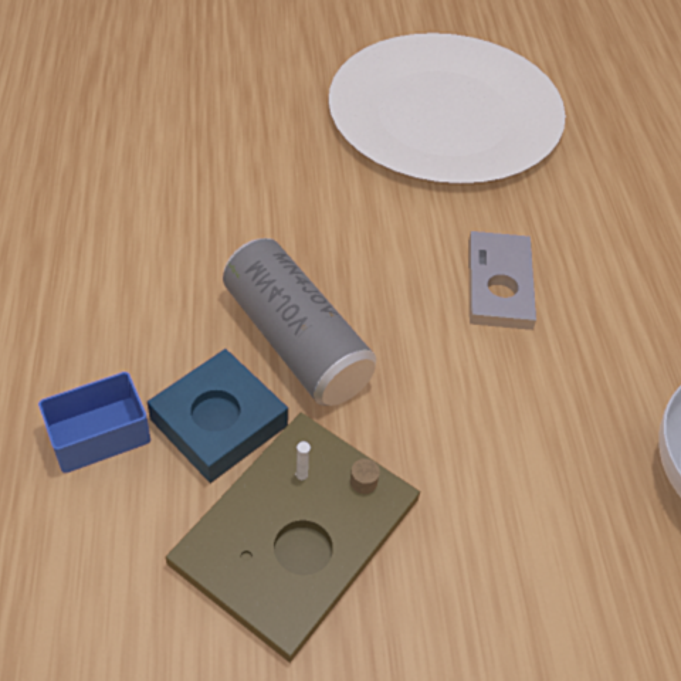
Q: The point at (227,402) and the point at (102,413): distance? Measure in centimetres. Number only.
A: 9.0
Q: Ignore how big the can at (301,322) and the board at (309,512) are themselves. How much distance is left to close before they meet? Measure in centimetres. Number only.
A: 1.2
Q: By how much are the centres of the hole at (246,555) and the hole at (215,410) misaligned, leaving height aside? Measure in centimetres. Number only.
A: 10.4
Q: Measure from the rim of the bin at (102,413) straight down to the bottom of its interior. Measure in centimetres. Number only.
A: 3.0
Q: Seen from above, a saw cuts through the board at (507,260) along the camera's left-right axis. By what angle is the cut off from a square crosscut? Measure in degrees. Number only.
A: 0
